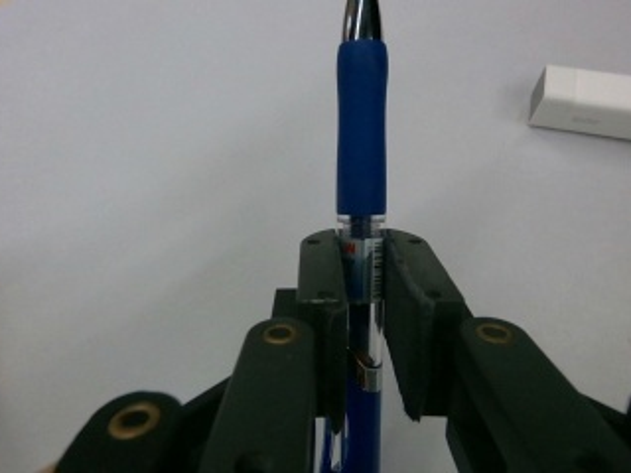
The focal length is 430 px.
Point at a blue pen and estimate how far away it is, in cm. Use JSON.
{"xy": [351, 444], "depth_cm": 9.8}
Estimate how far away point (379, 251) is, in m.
0.098
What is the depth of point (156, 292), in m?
0.169
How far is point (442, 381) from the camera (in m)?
0.077
